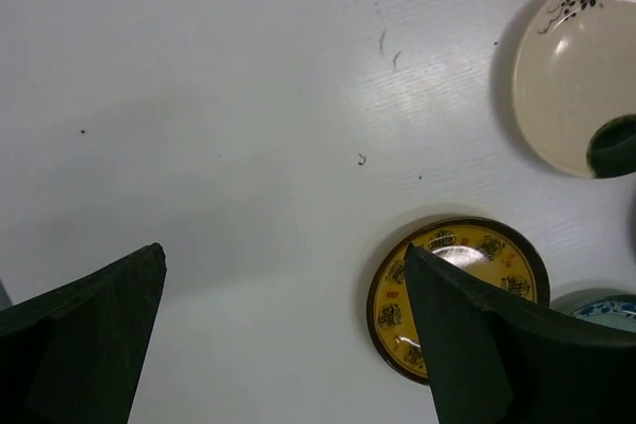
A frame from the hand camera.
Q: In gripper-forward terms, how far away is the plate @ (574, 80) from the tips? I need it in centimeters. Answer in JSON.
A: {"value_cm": 19.0}
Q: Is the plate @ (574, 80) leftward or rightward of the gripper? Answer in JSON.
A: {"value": "right"}
